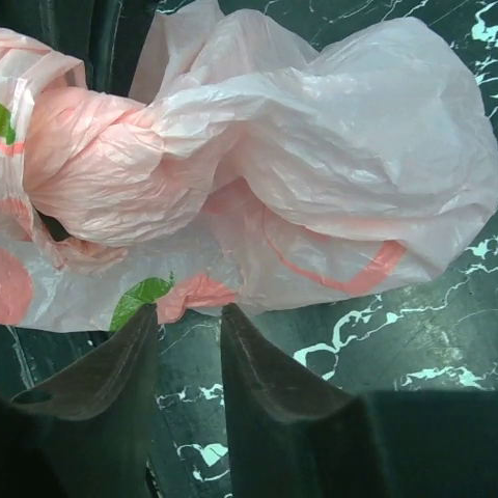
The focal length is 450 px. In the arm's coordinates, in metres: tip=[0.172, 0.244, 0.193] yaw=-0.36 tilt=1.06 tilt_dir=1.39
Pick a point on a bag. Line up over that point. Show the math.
Bag: at (279, 186)
Where the gripper would land: (264, 317)
Offset right in the image ≈ 0.031 m
Offset up in the image ≈ 0.042 m
Image right, in the arm's axes = (cos(yaw), sin(yaw)) = (cos(-0.36), sin(-0.36)) = (0.936, -0.352)
Image up, in the arm's axes = (-sin(yaw), cos(yaw)) = (0.352, 0.936)
Move = offset right × image right + offset up × image up = 0.031 × (0.936, -0.352) + 0.042 × (0.352, 0.936) = (0.044, 0.028) m
Goal = tip + move = (0.172, 0.244) + (0.044, 0.028) = (0.216, 0.272) m
Length of the move = √(0.044² + 0.028²) = 0.052 m
Already lined up (within 0.02 m)? 0.052 ≥ 0.02, so no
